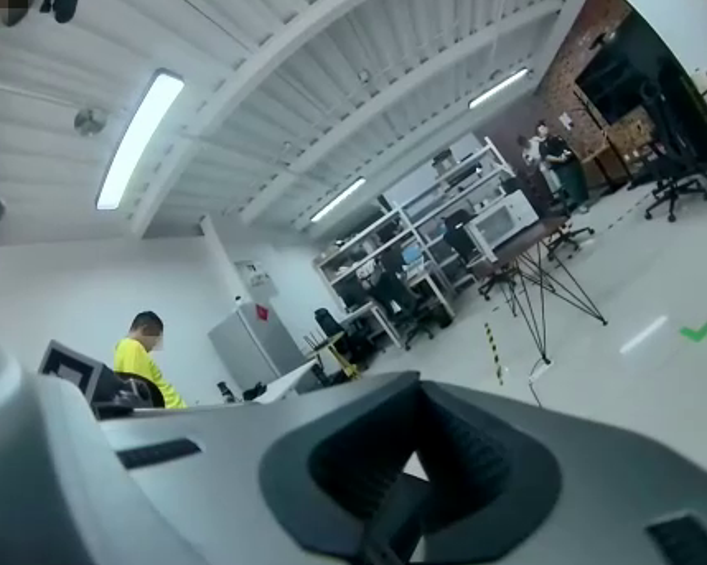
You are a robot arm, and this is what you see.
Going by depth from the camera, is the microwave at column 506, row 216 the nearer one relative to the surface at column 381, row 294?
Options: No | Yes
Yes
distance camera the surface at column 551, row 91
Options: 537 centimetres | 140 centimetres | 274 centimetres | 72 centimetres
274 centimetres
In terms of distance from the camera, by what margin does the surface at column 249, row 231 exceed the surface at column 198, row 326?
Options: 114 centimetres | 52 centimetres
114 centimetres
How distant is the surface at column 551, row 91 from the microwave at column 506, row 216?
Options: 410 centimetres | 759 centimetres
410 centimetres
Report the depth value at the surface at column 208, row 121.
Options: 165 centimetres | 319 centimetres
165 centimetres
